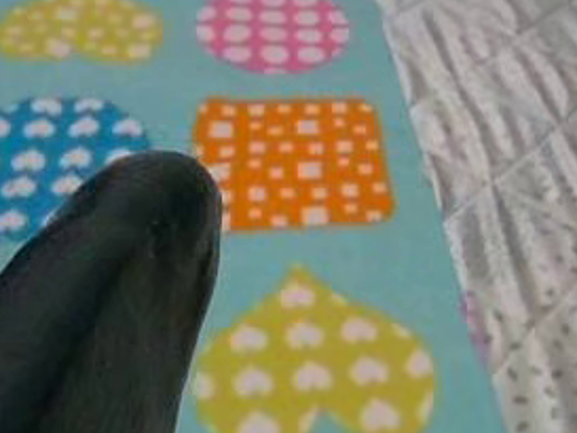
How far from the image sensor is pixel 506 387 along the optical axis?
18.33 inches

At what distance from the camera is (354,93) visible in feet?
2.156

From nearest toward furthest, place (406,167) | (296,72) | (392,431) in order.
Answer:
1. (392,431)
2. (406,167)
3. (296,72)

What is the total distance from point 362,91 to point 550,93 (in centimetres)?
15.5

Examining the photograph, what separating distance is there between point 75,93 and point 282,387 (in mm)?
290

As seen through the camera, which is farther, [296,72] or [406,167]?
[296,72]

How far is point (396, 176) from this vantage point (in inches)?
23.17

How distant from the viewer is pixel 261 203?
56.5 centimetres

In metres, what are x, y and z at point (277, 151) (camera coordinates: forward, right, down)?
(0.603, -0.005, -0.046)

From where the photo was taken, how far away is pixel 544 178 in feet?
1.942

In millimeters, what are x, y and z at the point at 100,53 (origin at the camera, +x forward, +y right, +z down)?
(674, -139, -124)

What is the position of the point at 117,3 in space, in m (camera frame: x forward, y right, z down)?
(0.725, -0.137, -0.176)

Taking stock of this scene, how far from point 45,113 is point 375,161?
0.228 m

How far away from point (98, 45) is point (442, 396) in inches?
15.43

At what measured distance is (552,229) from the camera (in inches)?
21.84

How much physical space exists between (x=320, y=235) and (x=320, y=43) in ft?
0.731

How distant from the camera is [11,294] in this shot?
0.245 ft

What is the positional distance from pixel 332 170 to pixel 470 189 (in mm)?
96

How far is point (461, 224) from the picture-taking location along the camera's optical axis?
0.556m

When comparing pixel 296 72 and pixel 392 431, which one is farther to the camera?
pixel 296 72

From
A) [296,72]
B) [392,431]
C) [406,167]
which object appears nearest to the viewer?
[392,431]

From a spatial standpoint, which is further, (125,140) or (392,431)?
(125,140)

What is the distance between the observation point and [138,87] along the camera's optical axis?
2.124ft
